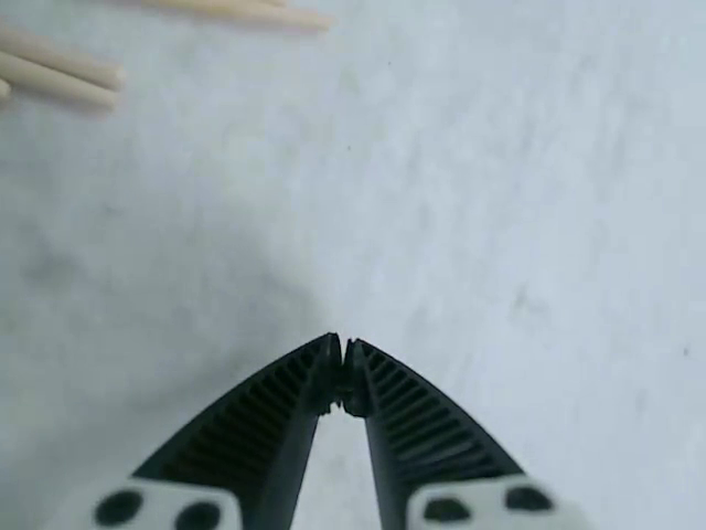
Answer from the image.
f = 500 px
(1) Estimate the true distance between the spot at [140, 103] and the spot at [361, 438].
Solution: 10.5 centimeters.
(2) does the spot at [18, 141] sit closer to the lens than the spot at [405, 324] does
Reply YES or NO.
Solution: YES.
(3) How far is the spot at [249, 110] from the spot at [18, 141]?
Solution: 5.3 centimeters.
